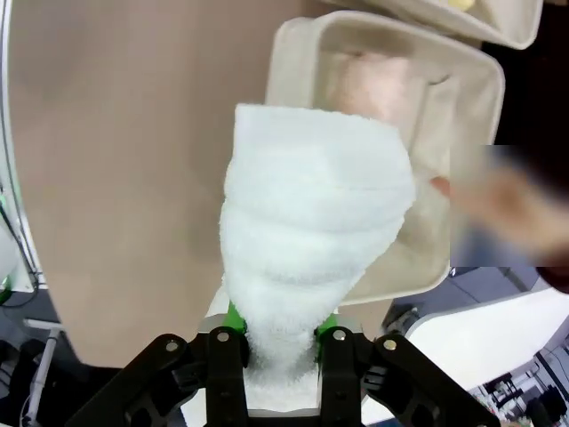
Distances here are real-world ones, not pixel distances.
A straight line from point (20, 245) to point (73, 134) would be 36.3 cm long.
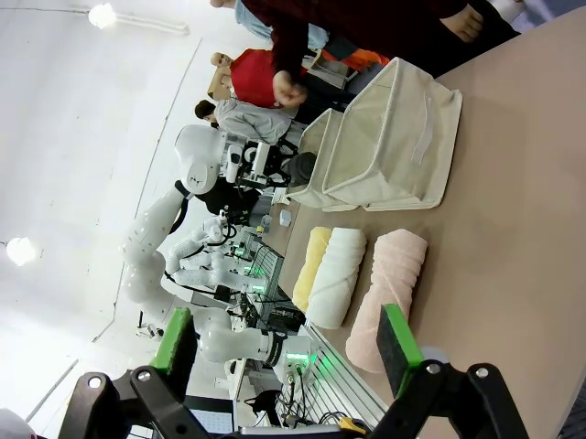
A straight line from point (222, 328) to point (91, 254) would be 449.7 cm long.
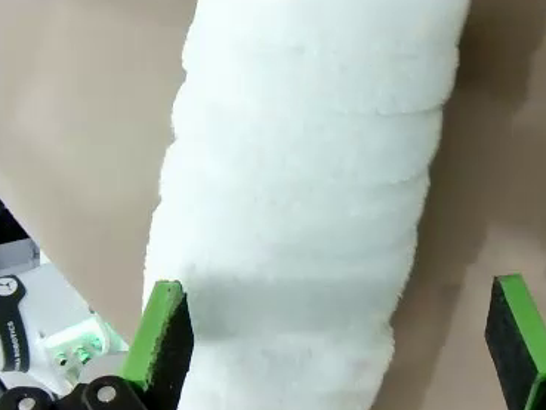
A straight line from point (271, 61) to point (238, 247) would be 5.0 cm long.
